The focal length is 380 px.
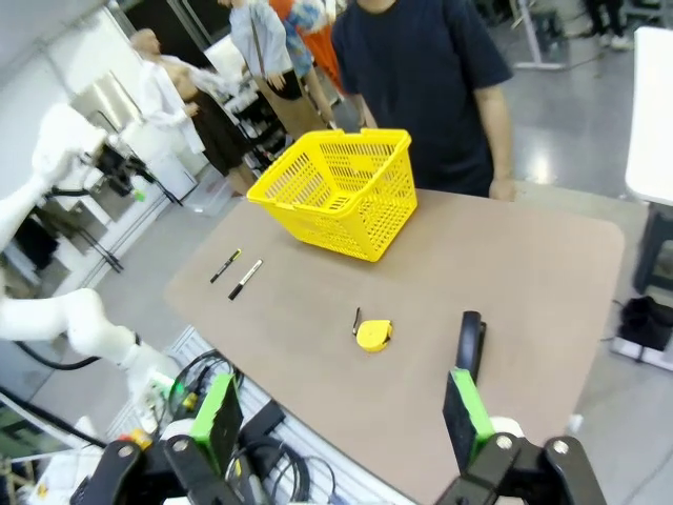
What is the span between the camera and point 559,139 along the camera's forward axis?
2.156m

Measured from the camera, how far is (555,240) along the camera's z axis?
2.088 feet

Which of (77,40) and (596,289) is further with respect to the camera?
(77,40)

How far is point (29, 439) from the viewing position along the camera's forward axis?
30.89 inches

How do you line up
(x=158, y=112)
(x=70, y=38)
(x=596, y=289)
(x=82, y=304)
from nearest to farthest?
(x=596, y=289) → (x=82, y=304) → (x=158, y=112) → (x=70, y=38)

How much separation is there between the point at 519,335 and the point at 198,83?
2572 mm

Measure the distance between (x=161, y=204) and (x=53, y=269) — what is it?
167.2cm

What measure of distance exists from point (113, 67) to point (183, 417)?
4452 mm

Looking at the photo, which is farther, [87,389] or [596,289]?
[87,389]

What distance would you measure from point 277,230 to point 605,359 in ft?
4.352

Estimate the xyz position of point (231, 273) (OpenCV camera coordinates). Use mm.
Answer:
(-299, 38, 1053)

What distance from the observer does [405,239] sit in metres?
0.823

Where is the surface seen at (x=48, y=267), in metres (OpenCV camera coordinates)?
(-3.510, 0.097, 3.702)

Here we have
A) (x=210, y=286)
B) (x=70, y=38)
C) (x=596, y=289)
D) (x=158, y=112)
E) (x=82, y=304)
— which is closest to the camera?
(x=596, y=289)

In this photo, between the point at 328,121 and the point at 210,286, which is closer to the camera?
the point at 210,286

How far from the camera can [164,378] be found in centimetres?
101.6

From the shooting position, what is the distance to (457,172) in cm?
102.3

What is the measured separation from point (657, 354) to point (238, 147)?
2.721 metres

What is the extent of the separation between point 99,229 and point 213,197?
5.647 ft

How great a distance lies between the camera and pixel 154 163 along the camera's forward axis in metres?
3.989

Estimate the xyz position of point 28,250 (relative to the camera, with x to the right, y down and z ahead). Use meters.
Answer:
(-3.567, -0.102, 3.379)

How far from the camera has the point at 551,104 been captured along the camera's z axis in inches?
95.31

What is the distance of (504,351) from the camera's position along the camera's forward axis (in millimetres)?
557
